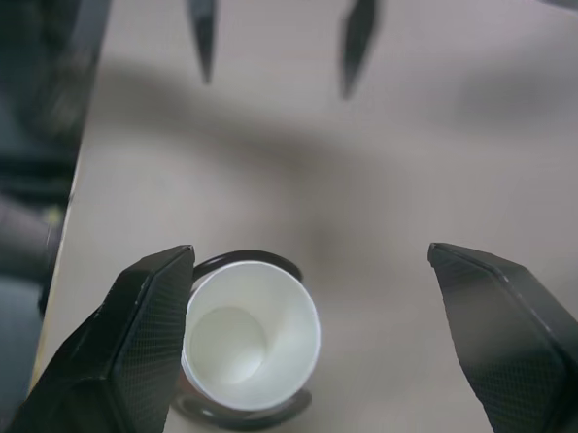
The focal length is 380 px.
Question: For the spot at (20, 34) and the spot at (523, 381), whose distance to the camera is larger?
Answer: The spot at (20, 34).

Question: From the camera's point of view, which is nearer: the spot at (145, 178) or the spot at (131, 283)?
Answer: The spot at (131, 283).

Question: what depth is the spot at (177, 306) at
In inches, please.
Answer: ~3.4 in.

Question: Report the depth value at the spot at (477, 318). In inches, please.
Answer: ~3.1 in.

